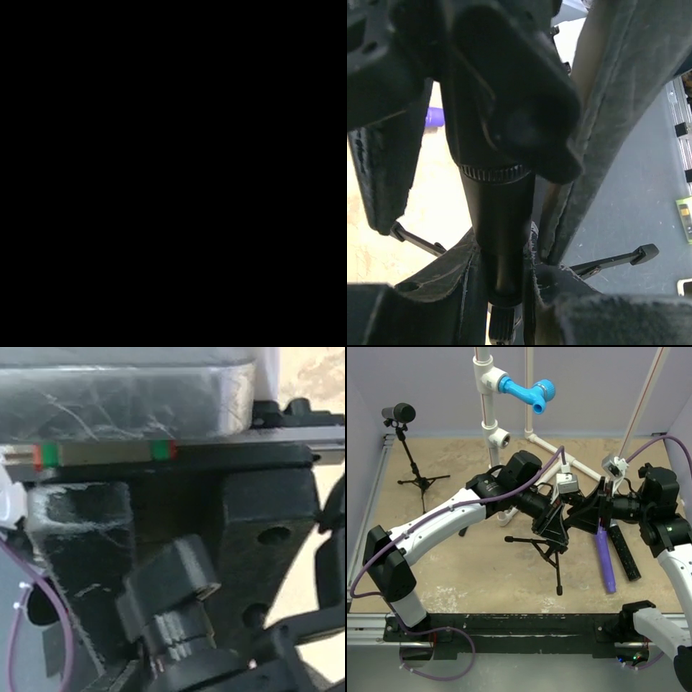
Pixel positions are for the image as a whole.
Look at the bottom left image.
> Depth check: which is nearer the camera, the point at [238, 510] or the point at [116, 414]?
the point at [116, 414]
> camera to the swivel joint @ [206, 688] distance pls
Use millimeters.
about 93 mm
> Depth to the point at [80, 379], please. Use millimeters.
about 67 mm
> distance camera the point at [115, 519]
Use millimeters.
about 115 mm
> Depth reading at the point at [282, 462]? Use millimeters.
about 121 mm
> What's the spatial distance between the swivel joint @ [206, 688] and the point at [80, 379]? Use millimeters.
about 55 mm
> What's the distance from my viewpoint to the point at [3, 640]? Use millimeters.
about 684 mm
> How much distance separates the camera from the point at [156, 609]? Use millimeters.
about 105 mm
